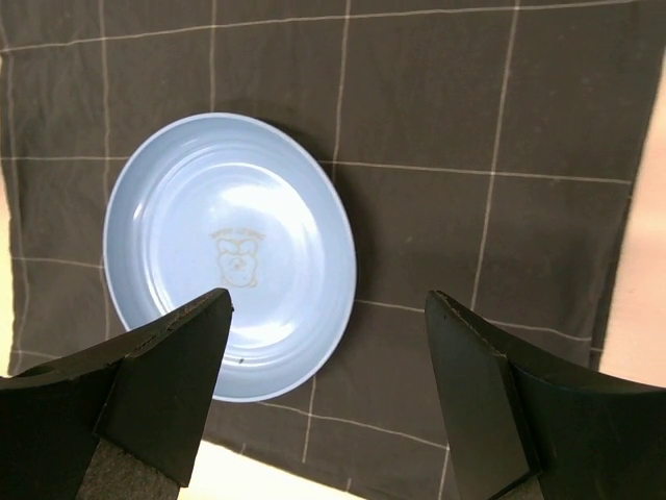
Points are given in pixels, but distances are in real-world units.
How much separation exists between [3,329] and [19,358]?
0.135 ft

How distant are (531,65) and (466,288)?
0.436 feet

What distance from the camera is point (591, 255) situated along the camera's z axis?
229 mm

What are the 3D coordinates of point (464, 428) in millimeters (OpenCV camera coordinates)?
(31, 45, 101)

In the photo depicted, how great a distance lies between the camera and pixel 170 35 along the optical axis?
0.29m

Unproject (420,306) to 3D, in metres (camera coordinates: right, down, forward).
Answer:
(0.051, 0.039, 0.264)

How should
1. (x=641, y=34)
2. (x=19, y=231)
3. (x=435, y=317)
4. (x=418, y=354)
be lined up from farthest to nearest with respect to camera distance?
(x=19, y=231) > (x=418, y=354) > (x=641, y=34) > (x=435, y=317)

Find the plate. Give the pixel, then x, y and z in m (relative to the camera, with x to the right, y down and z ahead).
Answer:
(229,255), at (-0.083, 0.006, 0.302)

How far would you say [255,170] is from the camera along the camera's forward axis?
0.930 ft

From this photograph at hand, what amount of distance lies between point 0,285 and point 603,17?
1.722 feet

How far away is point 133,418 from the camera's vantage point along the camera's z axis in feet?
0.27

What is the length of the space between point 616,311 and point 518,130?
0.12 m

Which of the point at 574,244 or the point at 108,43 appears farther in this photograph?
the point at 108,43

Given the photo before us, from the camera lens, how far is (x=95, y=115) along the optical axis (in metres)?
0.32

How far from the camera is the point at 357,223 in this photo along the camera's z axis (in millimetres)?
269

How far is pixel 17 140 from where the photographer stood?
1.152 ft

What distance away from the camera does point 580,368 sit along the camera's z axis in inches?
3.07

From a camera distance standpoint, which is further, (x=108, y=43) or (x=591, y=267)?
(x=108, y=43)
